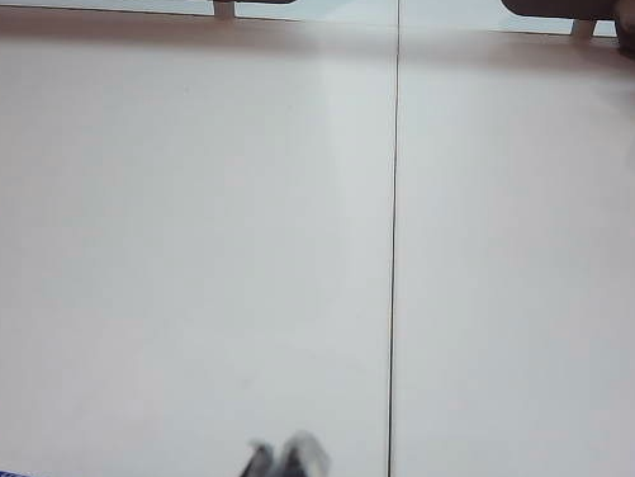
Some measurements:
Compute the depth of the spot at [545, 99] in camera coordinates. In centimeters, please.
50 centimeters or so.
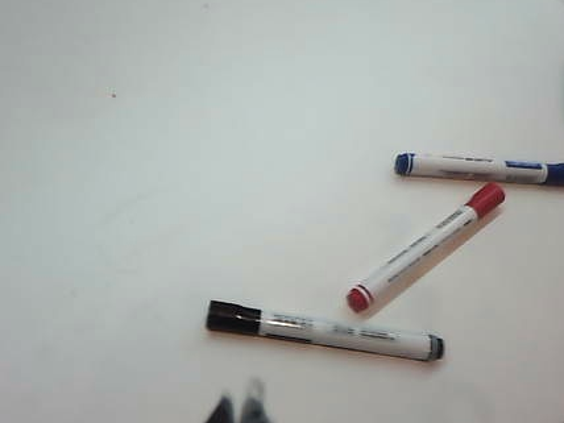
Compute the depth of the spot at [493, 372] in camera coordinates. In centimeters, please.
37 centimeters or so.
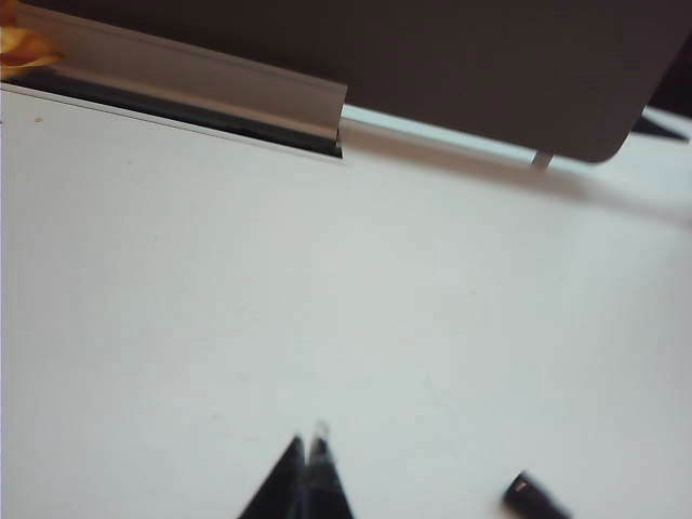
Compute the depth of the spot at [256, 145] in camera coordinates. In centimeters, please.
53 centimeters or so.
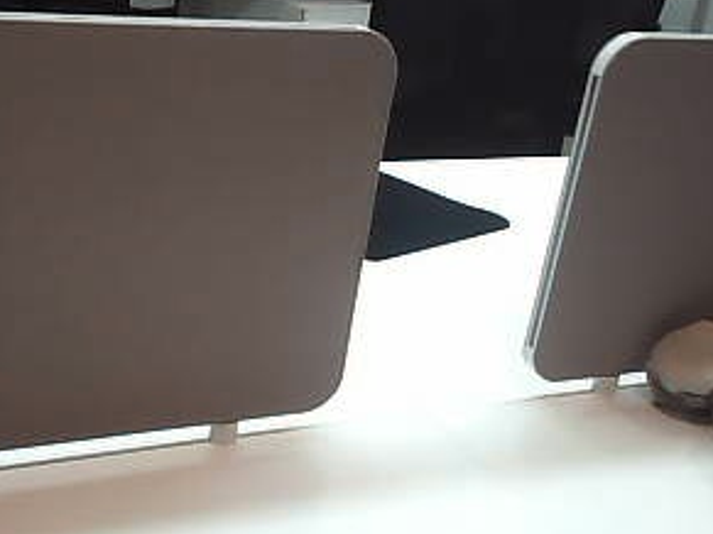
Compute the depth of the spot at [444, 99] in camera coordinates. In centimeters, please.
263 centimeters or so.
